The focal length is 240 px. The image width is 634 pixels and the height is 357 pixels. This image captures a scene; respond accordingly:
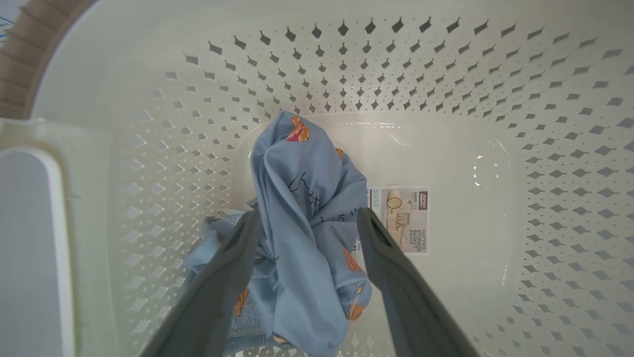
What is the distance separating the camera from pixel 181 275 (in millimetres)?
146

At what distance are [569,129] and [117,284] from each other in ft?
0.837

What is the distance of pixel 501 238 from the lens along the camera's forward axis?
0.189m

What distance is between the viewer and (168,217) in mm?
136

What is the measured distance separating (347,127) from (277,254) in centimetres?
11.1

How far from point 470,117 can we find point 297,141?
13.3 centimetres

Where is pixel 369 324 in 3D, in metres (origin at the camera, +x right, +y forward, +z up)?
(0.043, 0.193, -0.118)

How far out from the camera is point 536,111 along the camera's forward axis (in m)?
0.146

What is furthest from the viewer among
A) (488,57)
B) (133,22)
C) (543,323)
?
(543,323)

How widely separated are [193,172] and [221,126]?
3.3 centimetres

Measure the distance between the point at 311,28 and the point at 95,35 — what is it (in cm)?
7.9

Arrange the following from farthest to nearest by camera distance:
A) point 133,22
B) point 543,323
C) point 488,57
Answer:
point 543,323 > point 488,57 > point 133,22

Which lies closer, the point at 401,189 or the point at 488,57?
the point at 488,57

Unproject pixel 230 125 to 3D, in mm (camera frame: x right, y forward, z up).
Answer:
(-54, 156, 31)

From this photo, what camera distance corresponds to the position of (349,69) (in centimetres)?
13.5

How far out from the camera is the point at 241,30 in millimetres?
100

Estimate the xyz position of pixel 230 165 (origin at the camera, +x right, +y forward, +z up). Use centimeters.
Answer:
(-5.8, 17.0, 0.6)

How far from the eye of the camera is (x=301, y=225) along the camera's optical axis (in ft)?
0.479

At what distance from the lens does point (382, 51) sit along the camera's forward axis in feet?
0.398

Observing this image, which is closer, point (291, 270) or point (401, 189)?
point (291, 270)

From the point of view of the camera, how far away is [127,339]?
0.371ft

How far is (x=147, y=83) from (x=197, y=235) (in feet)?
0.302

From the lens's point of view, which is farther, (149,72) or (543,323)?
(543,323)
